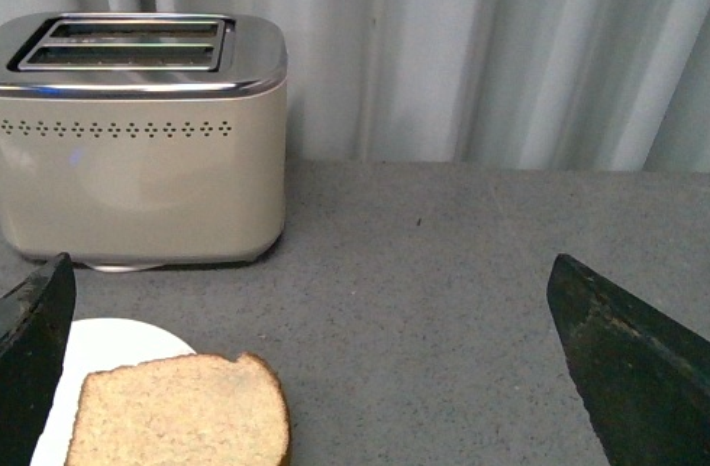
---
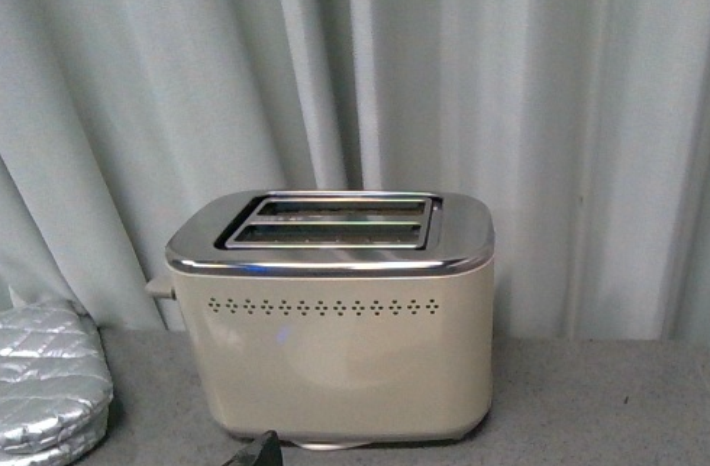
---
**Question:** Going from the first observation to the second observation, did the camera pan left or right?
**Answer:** left

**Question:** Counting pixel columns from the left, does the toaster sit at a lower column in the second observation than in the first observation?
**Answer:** no

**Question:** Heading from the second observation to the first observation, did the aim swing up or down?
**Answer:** down

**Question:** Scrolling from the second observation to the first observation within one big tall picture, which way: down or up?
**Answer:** down

